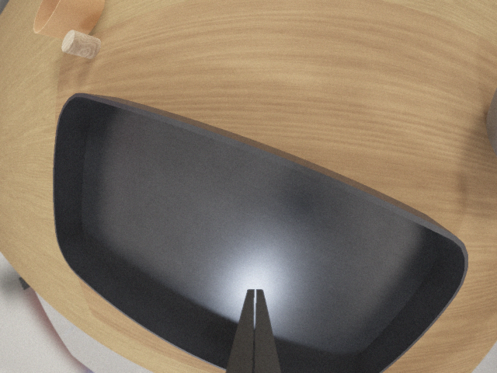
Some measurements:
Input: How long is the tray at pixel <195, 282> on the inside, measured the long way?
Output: 34.1 cm.
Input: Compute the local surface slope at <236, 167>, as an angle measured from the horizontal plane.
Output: 0°.
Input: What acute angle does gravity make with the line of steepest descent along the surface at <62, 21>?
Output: 1°.
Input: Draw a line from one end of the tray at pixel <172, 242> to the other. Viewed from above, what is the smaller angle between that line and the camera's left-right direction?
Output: 19°.
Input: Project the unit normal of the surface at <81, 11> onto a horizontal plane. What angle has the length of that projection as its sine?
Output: 87°.
